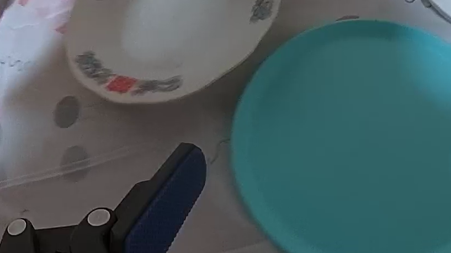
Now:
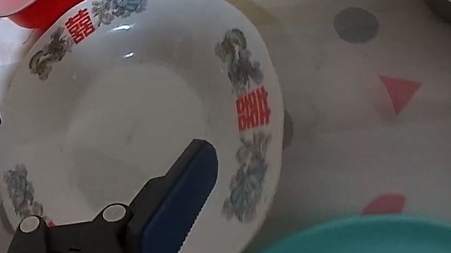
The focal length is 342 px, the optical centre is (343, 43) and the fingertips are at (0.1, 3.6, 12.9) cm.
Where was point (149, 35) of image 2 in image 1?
out of view
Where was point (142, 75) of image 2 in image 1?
out of view
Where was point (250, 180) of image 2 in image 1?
[264, 1]
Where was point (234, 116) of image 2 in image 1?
out of view
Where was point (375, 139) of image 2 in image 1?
out of view
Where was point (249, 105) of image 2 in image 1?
out of view
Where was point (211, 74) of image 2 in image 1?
out of view
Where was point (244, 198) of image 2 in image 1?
[263, 9]
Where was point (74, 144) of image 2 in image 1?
[129, 32]
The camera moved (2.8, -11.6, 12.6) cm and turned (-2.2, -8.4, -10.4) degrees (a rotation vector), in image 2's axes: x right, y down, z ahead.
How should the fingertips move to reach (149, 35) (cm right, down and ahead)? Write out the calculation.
Match in image 1: out of view, so can't triangulate
Depth ≈ 20.9 cm
Right of the camera ≈ -13.4 cm
Down from the camera ≈ -0.6 cm
From the fingertips = (right, down, depth) - fingertips = (-13.4, -0.6, 20.9) - (0.1, 3.6, 12.9) = (-13.5, -4.2, 8.0) cm
Would the fingertips close on that exact spot? no
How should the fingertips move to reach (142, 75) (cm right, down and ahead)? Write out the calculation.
Match in image 1: out of view, so can't triangulate
Depth ≈ 19.5 cm
Right of the camera ≈ -13.1 cm
Down from the camera ≈ 2.1 cm
From the fingertips = (right, down, depth) - fingertips = (-13.1, 2.1, 19.5) - (0.1, 3.6, 12.9) = (-13.2, -1.5, 6.6) cm
Would the fingertips close on that exact spot? no
